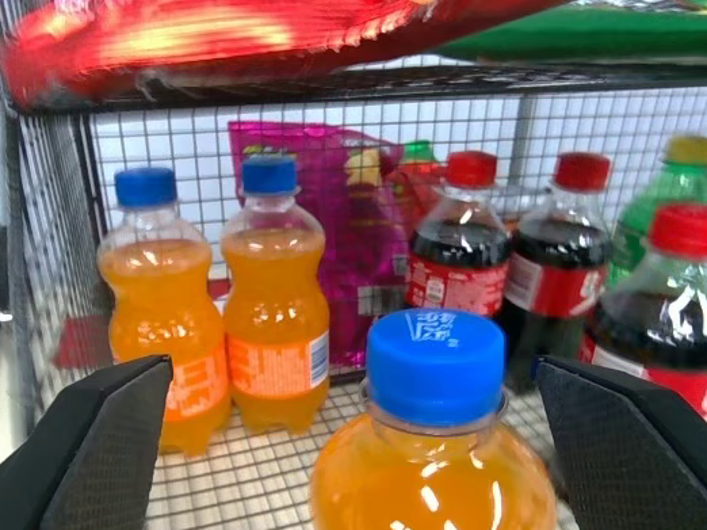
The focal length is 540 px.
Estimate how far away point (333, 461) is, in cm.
12.8
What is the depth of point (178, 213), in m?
0.285
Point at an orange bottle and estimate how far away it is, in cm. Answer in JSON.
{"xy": [434, 504], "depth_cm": 11.2}
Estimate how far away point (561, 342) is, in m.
0.343
